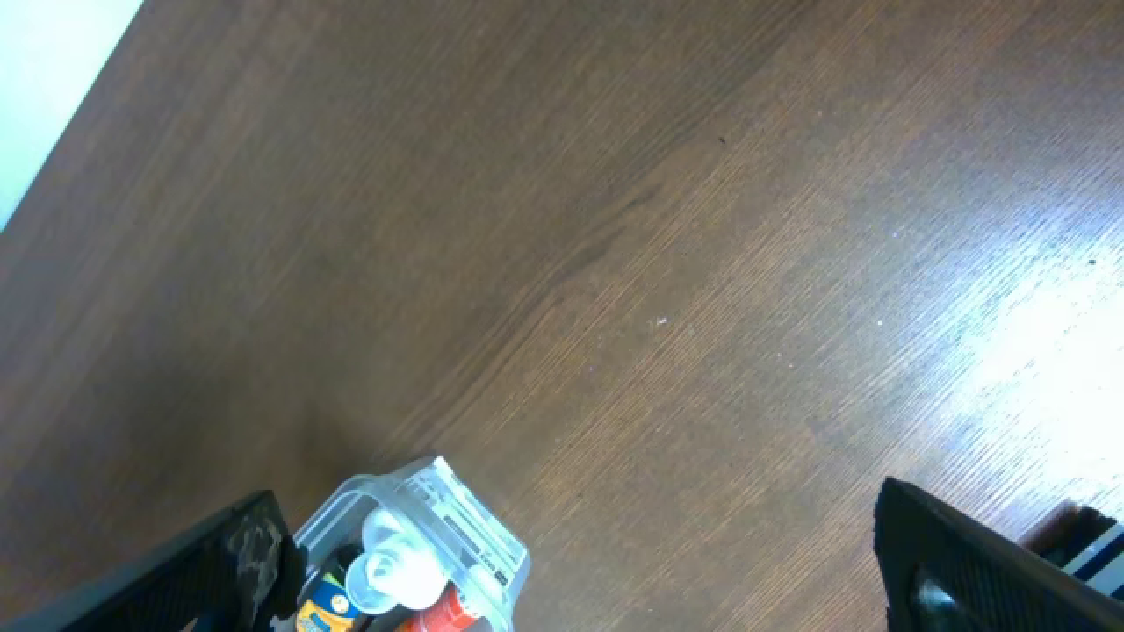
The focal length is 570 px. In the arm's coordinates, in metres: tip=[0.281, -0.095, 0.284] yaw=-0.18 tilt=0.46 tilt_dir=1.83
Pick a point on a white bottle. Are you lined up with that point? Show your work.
White bottle: at (396, 576)
Where the gripper would land: (649, 359)
Error right in the image ≈ -0.149 m
Error up in the image ≈ -0.133 m
Image right, in the arm's axes = (cos(yaw), sin(yaw)) = (cos(-0.18), sin(-0.18)) = (0.984, -0.179)
Image up, in the arm's axes = (-sin(yaw), cos(yaw)) = (0.179, 0.984)
Move = error right × image right + error up × image up = -0.149 × (0.984, -0.179) + (-0.133) × (0.179, 0.984) = (-0.170, -0.104) m
Goal = tip + move = (0.281, -0.095) + (-0.170, -0.104) = (0.111, -0.199) m
Distance to move = √((-0.170)² + (-0.104)²) = 0.199 m
Lined up (within 0.02 m)? 0.199 ≥ 0.02, so no
